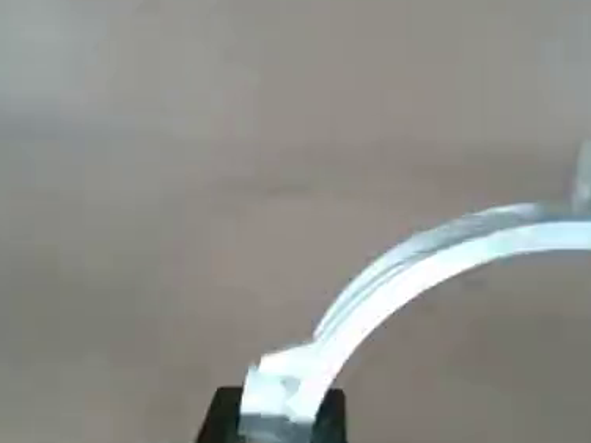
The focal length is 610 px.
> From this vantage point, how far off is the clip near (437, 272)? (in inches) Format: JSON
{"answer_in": 5}
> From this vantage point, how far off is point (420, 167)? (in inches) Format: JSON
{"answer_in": 10}
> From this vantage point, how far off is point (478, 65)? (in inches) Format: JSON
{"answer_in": 10}
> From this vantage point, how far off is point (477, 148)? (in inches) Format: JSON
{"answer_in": 10}
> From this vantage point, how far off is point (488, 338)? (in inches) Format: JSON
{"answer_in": 11}
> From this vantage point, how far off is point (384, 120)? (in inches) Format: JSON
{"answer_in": 10}
